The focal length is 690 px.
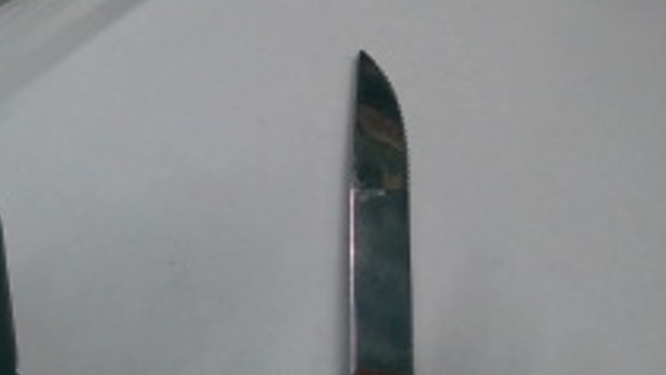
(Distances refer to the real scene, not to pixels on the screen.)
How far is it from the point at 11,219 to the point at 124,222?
2.6cm

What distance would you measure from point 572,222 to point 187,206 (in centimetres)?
9.9

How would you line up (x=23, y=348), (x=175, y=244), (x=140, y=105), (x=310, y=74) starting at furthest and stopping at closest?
(x=310, y=74), (x=140, y=105), (x=175, y=244), (x=23, y=348)

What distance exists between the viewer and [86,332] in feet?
0.452

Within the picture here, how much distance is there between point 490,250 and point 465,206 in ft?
0.047

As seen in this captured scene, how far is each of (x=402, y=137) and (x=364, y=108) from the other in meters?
0.014

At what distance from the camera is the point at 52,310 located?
0.458 feet

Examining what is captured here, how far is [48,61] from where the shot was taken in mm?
188

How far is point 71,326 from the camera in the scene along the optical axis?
13.8 cm

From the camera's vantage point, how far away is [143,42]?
7.89 inches

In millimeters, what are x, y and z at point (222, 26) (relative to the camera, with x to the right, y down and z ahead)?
(-35, -50, 212)

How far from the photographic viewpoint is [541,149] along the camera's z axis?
0.199m

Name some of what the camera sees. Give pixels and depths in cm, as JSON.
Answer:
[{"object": "knife", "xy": [377, 228], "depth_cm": 16.7}]

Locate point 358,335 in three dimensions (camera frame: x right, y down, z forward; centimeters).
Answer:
(0.5, 3.1, 14.5)

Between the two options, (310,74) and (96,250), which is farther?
(310,74)

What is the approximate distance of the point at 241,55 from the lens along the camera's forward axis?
20.4 cm

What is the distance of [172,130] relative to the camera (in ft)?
0.587
